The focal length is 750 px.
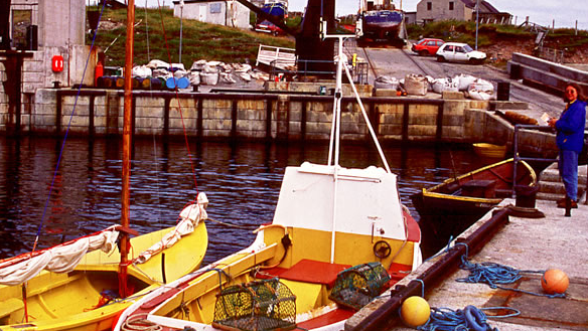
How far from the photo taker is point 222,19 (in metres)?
69.3

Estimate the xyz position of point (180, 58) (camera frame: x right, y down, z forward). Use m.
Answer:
(-7.77, -7.34, 51.09)

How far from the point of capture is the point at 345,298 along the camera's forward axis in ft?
26.3

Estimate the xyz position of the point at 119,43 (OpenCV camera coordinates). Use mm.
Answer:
(-13670, -9565, 57787)

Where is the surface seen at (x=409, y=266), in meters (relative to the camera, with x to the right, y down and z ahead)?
(1.47, 1.30, 9.97)

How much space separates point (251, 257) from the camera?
30.8ft

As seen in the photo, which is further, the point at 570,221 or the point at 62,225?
the point at 62,225

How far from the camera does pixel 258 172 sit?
26.0 m

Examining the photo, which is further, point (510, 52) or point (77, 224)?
point (510, 52)

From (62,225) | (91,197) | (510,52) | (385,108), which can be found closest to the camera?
(62,225)

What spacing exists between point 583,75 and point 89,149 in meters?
27.8

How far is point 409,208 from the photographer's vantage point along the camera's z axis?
19.6m

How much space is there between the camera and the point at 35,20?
3758 centimetres

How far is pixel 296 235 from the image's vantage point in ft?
33.8

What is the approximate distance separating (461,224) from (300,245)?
6.10 m

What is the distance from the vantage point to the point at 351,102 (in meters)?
36.3

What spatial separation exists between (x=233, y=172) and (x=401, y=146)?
40.4 ft

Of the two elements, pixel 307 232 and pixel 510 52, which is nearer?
pixel 307 232

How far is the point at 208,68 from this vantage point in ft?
147

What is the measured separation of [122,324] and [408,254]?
4.42 metres

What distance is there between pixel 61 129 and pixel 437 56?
3071cm

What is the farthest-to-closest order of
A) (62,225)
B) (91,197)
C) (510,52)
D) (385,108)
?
(510,52) → (385,108) → (91,197) → (62,225)

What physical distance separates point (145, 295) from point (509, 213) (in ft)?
24.5
